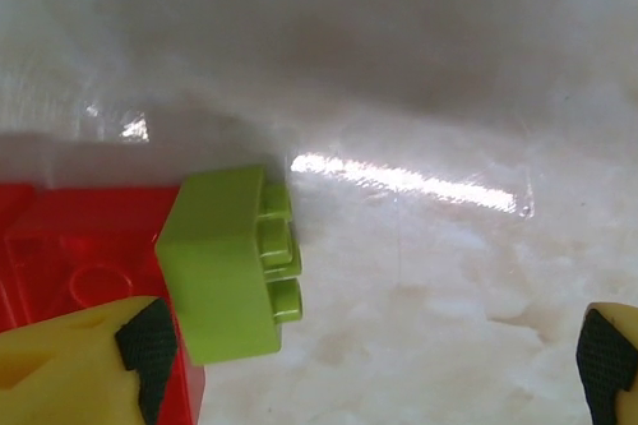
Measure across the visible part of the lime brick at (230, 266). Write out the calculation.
Physical span ~ 4.3 cm
Endpoints: (212, 171), (248, 358)
Apparent span = sqrt((248 - 212)**2 + (358 - 171)**2) = 190 px
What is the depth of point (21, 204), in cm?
11.1
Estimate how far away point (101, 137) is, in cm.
11.7
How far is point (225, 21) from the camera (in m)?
0.111
